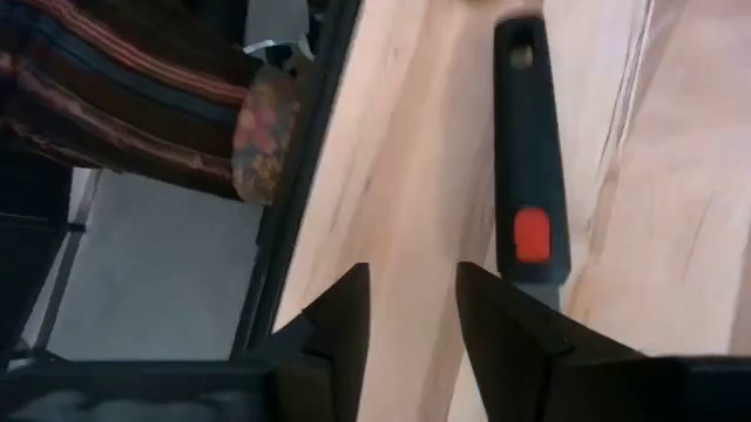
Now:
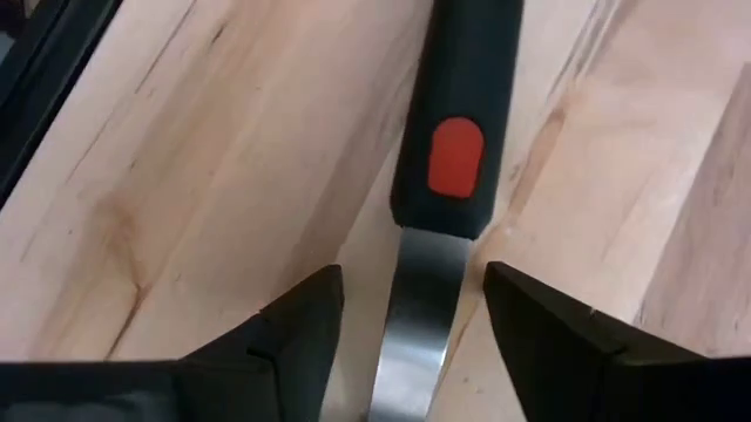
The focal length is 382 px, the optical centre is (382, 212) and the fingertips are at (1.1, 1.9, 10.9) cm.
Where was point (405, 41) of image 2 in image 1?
[481, 159]
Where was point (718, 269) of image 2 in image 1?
out of view
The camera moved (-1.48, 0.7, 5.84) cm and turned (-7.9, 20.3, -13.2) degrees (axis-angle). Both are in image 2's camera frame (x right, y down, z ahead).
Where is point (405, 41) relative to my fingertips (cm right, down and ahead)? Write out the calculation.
Same point in image 1: (481, 159)
Lens distortion: small
With the camera's turn undone = (481, 159) rotated by (7.9, -20.3, 13.2) degrees = (361, 115)
Disparity in y = 115 - 41 = 74 px
Pixels from centre = 115 - 212 = -97 px
Depth = (focal length * move down - pixels from centre * move ahead) / disparity = (382 * 0.7 - (-97) * 5.84) / 74 = (267.4 - (-566.48)) / 74 = 833.88 / 74 = 11.3 cm
Right of the camera = (x - centre x) * depth / focal length = (405 - 382) * 11.3 / 382 = 0.7 cm
Down from the camera = (y - centre y) * depth / focal length = (41 - 212) * 11.3 / 382 = -5.1 cm
From the fingertips = (right, down, depth) - fingertips = (0.7, -5.1, 11.3) - (1.1, 1.9, 10.9) = (-0.4, -7.0, 0.4) cm
Would closing now pinch that exact spot? no
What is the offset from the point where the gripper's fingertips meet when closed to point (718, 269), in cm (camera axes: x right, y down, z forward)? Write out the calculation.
Same point in image 1: out of view, so can't triangulate
Estimated depth ≈ 11.2 cm
Right of the camera ≈ 10.0 cm
Down from the camera ≈ 1.7 cm
From the fingertips = (right, down, depth) - fingertips = (10.0, 1.7, 11.2) - (1.1, 1.9, 10.9) = (8.9, -0.2, 0.3) cm
Would closing now pinch that exact spot? no
